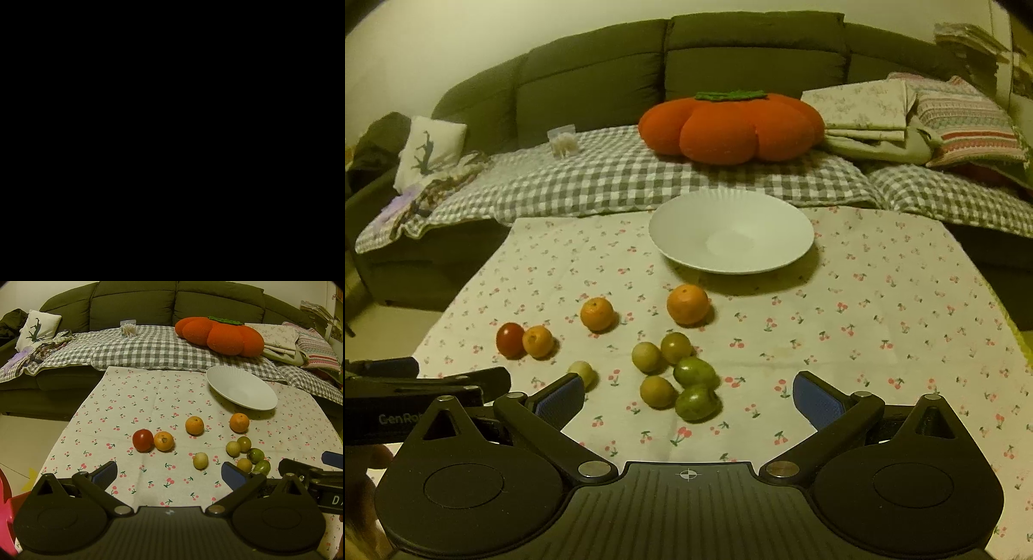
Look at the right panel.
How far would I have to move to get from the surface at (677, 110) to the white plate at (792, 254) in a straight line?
The actual distance between the surface at (677, 110) and the white plate at (792, 254) is close to 14 in.
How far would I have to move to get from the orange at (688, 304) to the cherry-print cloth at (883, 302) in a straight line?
The actual distance between the orange at (688, 304) and the cherry-print cloth at (883, 302) is close to 9 in.
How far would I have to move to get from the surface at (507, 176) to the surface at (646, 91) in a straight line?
The actual distance between the surface at (507, 176) and the surface at (646, 91) is close to 20 in.
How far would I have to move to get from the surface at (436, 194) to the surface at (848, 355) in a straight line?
The actual distance between the surface at (436, 194) and the surface at (848, 355) is close to 41 in.
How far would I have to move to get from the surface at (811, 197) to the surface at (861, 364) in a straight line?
The actual distance between the surface at (811, 197) and the surface at (861, 364) is close to 12 in.
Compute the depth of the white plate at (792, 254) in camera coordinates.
The distance between the lens and the white plate at (792, 254) is 14 in.
